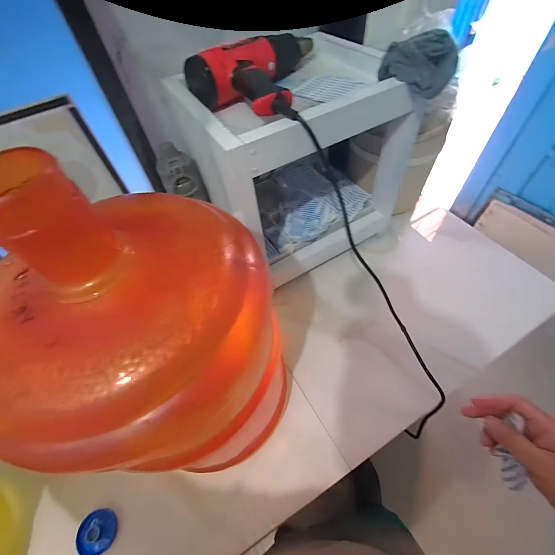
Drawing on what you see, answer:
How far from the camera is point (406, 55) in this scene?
395mm

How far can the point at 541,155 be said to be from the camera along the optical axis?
1.34 metres

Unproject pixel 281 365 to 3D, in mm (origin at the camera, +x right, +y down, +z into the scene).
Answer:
(7, 155, 485)

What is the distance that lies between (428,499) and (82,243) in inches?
58.22

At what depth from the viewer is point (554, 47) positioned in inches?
45.61

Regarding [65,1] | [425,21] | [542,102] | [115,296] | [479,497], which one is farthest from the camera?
[542,102]

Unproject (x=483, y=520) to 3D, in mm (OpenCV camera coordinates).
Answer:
(707, 831, 945)

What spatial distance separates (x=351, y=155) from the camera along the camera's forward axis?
705 mm

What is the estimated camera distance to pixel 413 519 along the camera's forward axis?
3.645ft

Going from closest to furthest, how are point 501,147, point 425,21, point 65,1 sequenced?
point 65,1, point 425,21, point 501,147

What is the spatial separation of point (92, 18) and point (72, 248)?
45.9 cm

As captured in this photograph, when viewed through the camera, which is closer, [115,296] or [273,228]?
[115,296]

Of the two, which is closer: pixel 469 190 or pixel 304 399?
pixel 304 399

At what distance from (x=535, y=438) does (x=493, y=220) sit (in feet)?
5.59

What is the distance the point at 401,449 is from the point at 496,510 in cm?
34.4

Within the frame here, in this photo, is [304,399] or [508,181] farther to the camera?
[508,181]

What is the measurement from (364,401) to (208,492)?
1.076 ft

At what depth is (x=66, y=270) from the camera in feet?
0.61

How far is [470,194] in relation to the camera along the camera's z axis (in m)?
1.75

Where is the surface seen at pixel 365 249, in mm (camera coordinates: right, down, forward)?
(217, -69, 682)

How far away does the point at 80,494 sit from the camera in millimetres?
455

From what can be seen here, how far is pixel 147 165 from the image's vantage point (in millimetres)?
557

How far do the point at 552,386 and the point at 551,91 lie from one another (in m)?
1.30
